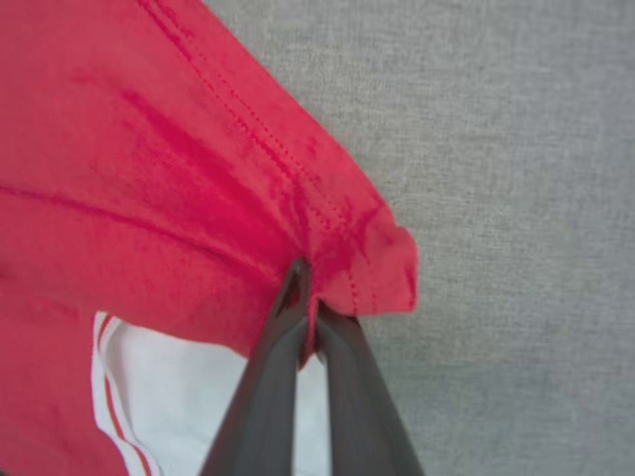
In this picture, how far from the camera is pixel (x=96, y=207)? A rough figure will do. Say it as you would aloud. eleven centimetres
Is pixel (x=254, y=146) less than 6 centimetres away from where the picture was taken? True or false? false
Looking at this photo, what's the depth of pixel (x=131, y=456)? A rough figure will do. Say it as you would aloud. thirteen centimetres
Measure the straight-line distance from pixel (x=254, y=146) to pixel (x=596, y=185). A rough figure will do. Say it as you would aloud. twelve centimetres
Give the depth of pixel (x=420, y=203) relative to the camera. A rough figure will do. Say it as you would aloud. eleven centimetres
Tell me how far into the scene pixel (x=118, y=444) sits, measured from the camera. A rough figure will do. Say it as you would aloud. thirteen centimetres
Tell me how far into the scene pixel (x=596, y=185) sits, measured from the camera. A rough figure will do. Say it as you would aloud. eleven centimetres
